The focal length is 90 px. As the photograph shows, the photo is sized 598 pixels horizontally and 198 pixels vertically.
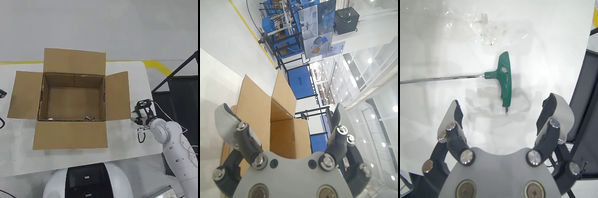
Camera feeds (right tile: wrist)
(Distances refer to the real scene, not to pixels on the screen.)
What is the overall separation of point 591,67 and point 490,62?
849 mm

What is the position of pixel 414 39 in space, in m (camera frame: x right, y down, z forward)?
(-0.124, -0.088, 0.121)

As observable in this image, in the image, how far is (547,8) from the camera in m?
0.105

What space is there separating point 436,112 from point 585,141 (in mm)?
595

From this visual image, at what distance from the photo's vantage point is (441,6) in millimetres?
108

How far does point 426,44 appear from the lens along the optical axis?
0.405 ft

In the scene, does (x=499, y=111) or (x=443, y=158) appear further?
(x=499, y=111)

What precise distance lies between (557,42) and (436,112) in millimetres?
222

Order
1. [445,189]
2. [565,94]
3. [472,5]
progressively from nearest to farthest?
[445,189] < [472,5] < [565,94]

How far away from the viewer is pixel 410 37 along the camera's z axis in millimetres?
120

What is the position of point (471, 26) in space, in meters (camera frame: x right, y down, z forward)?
(-0.038, -0.099, 0.115)

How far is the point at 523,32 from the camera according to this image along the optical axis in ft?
0.377

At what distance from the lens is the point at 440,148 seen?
0.075m

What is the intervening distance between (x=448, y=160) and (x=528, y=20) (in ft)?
0.938

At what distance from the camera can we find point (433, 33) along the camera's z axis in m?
0.119

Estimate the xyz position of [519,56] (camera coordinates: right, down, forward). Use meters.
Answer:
(0.029, -0.062, 0.124)

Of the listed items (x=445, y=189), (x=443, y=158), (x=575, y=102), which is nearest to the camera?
(x=445, y=189)

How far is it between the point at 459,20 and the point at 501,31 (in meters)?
0.058

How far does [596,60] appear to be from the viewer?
558mm

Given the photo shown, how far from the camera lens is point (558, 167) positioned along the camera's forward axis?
6.6 cm

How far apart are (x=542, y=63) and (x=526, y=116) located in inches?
3.49

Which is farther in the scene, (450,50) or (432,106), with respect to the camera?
(432,106)
